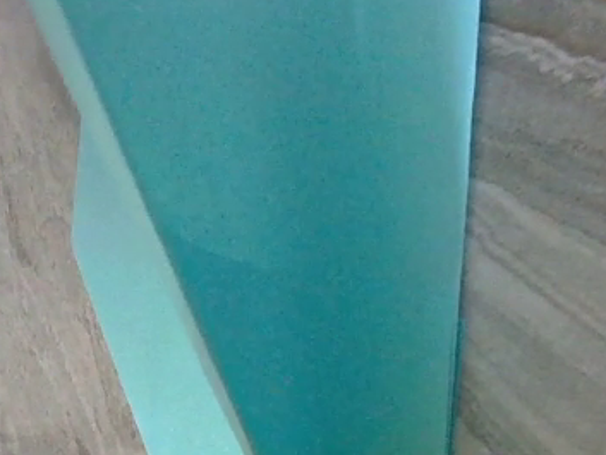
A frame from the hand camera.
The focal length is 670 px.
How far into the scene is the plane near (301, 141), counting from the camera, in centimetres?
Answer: 9.3cm.
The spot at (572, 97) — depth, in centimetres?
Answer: 7.1cm.
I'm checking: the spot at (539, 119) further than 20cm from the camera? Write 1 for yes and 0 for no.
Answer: 0
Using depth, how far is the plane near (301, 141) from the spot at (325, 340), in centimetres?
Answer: 2.7cm.
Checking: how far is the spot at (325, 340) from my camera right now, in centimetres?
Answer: 9.2cm.
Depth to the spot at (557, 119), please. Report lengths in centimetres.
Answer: 7.2cm.
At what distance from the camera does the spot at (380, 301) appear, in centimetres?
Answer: 8.6cm.
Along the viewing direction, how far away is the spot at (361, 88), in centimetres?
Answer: 8.8cm.
